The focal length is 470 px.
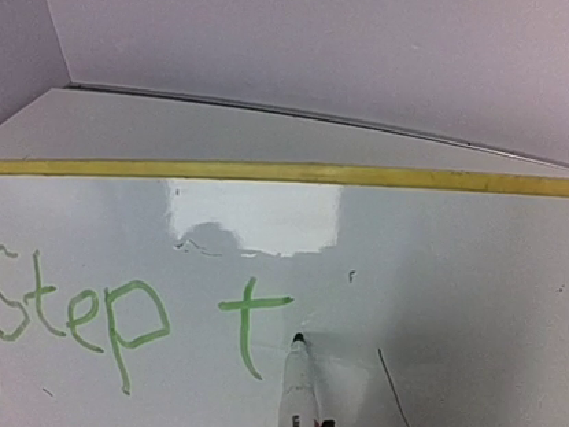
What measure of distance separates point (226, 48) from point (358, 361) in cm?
54.2

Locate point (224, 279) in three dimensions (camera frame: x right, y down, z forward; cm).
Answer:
(-2.0, 2.1, 15.1)

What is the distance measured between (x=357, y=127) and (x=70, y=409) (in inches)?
19.24

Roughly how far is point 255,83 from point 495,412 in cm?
55.1

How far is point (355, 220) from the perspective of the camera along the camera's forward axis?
0.141m

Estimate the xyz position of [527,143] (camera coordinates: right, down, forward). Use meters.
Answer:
(0.279, -0.081, 0.492)

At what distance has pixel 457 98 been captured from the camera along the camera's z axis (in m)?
0.501

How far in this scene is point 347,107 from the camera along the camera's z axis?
0.580m

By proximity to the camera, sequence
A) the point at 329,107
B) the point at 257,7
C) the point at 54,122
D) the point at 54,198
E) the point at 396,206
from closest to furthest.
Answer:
1. the point at 396,206
2. the point at 54,198
3. the point at 257,7
4. the point at 329,107
5. the point at 54,122

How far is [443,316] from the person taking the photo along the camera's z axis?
13.9 cm

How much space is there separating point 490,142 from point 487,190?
429 mm

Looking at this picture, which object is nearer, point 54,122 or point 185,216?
point 185,216

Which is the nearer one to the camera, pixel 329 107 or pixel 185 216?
pixel 185 216

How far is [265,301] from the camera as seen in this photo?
5.88 inches

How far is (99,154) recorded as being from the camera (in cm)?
55.0

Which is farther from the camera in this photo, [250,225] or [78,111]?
[78,111]

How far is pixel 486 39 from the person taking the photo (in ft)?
1.448

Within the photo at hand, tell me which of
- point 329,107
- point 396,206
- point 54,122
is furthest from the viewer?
point 54,122

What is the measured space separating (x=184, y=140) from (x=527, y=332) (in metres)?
0.477

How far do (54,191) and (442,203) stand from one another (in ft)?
0.438

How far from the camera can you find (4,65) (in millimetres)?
659

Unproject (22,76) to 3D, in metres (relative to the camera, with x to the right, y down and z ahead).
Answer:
(-0.446, -0.233, 0.698)

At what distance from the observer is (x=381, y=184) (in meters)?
0.139
